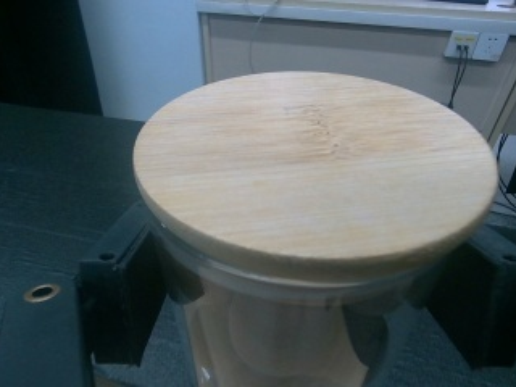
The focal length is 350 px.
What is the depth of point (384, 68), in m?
1.34
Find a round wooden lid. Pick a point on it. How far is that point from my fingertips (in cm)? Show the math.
Where the fingertips would meet: pixel (285, 213), depth: about 11.2 cm
Round wooden lid: pixel (316, 174), depth: about 6.6 cm
Forward = object depth - fingertip depth = 6.6 - 11.2 = -4.6 cm
Right of the fingertips: about 0.2 cm
Down from the fingertips: about -1.0 cm
Total distance = sqrt(forward^2 + right^2 + down^2) = sqrt((-4.6)^2 + 0.2^2 + (-1.0)^2) = 4.7 cm
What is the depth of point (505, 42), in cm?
118.8
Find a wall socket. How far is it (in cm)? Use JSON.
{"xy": [463, 37], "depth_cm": 120.8}
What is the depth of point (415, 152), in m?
0.07
